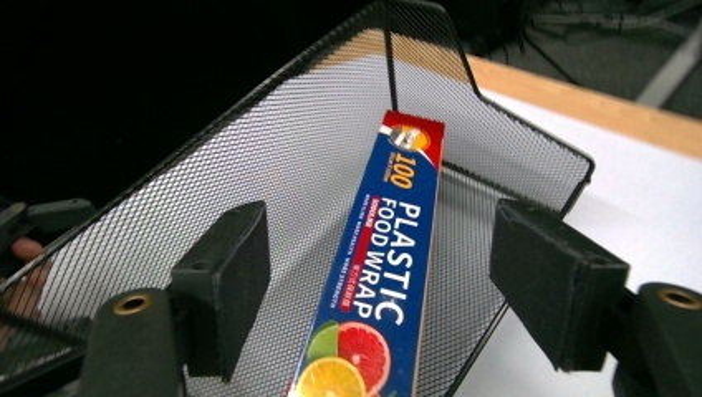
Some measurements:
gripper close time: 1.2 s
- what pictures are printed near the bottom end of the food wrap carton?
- citrus fruit slices
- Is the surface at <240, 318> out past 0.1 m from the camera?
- no
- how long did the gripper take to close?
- The gripper took 1.2 s to close.
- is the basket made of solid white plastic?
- No, it's black wire mesh.
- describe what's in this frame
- A blue and red box of plastic food wrap sits in a black wire mesh basket on a white surface, with dark gripper fingers on either side.
